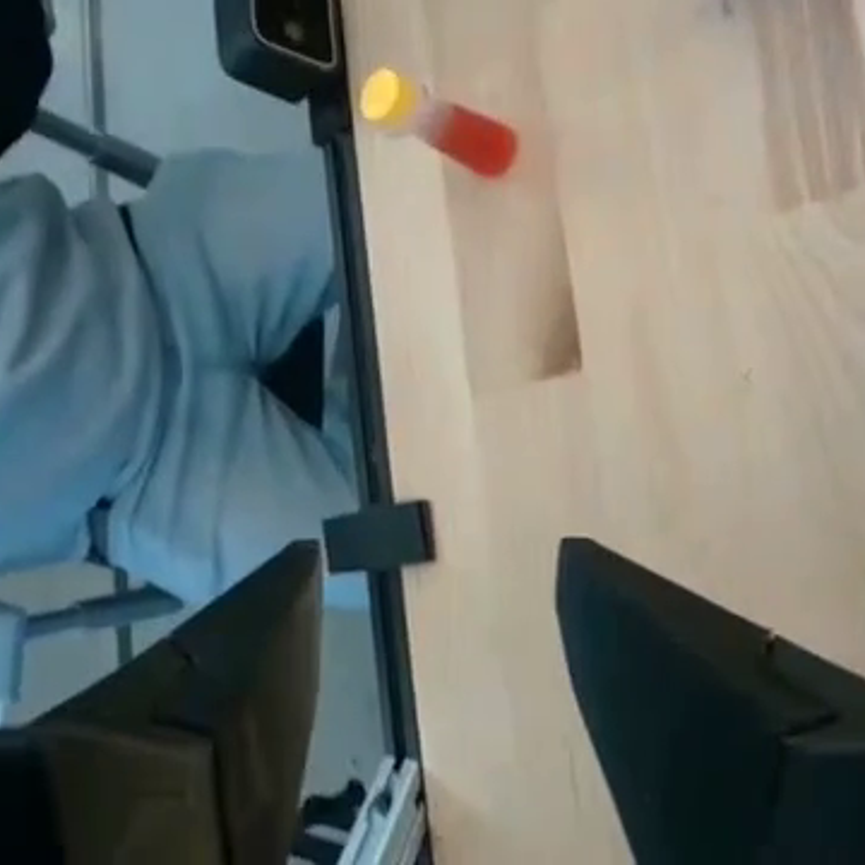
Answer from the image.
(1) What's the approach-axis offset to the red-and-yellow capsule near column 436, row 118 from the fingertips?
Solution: About 17.9 cm
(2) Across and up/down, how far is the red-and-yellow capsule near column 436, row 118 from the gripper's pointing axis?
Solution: 1.3 cm to the right, 6.3 cm up
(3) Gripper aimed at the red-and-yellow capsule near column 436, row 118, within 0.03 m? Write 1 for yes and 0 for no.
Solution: 0
